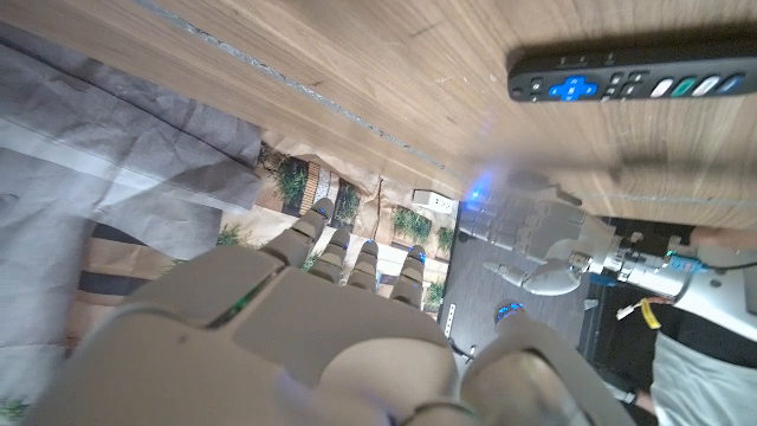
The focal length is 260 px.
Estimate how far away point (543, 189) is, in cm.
51.8
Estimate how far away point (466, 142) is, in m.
0.386
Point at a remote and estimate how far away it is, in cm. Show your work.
Pixel: (666, 82)
Endpoints: (631, 48), (634, 98)
Size in pixels = sqrt((634 - 631)^2 + (98 - 48)^2) = 50 px
True size: about 3.0 cm
Depth = focal length * true size / size in pixels = 260 * 3.0 / 50 = 15.6 cm
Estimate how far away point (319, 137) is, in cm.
52.9
